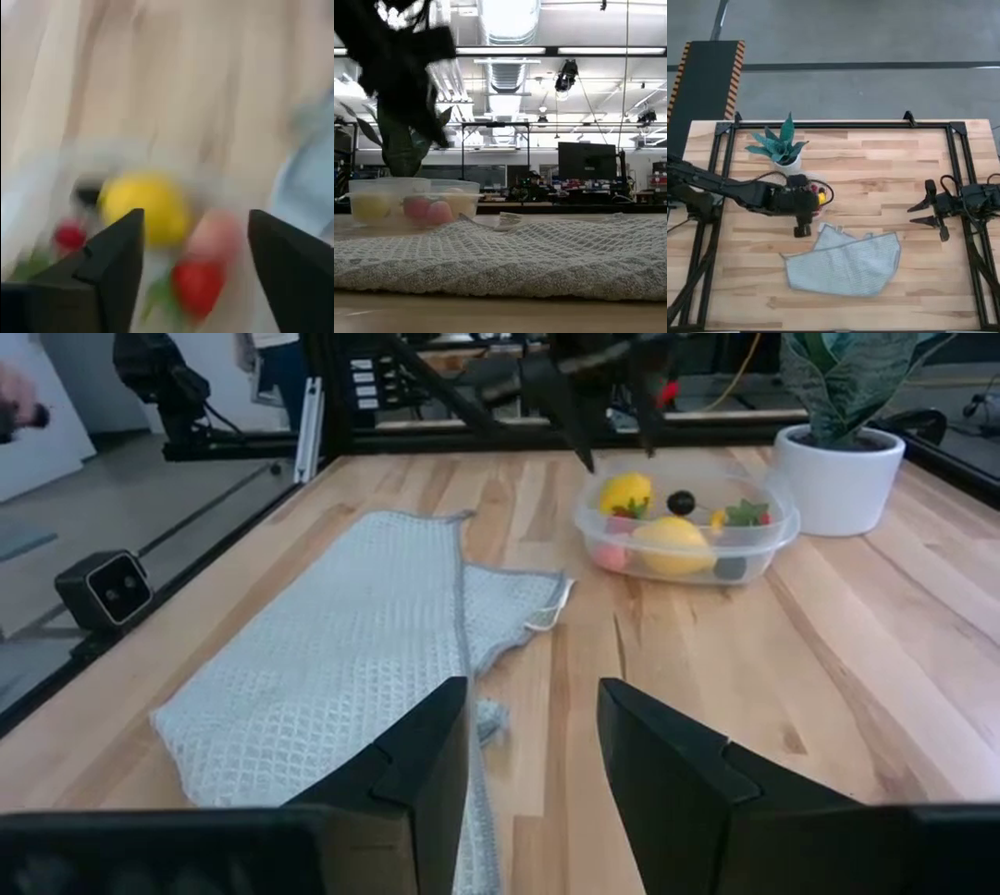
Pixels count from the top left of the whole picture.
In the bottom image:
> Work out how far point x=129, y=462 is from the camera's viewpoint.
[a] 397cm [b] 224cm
[a]
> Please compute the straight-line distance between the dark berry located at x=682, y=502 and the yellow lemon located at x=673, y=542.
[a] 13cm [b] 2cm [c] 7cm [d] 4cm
[a]
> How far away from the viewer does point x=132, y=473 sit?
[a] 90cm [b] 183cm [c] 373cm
[c]
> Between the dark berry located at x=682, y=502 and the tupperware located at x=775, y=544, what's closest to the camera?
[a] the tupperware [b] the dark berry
[a]
